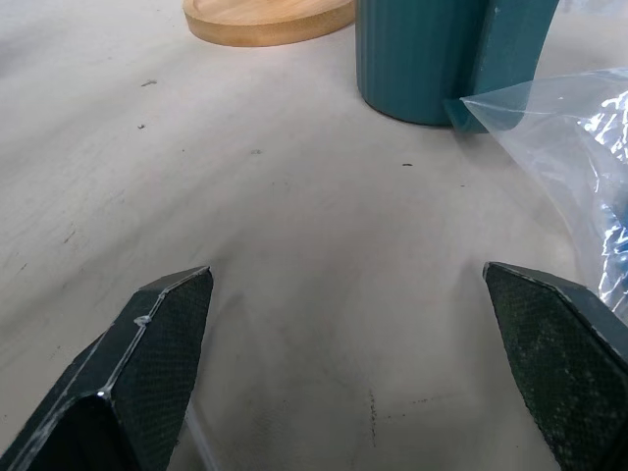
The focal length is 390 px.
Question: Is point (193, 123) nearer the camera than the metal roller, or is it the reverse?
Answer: metal roller not visible

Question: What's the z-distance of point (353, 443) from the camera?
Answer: 0.084 m

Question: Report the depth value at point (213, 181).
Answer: 0.145 m

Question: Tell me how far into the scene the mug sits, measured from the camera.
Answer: 0.135 m

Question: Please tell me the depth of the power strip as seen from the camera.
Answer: power strip not visible

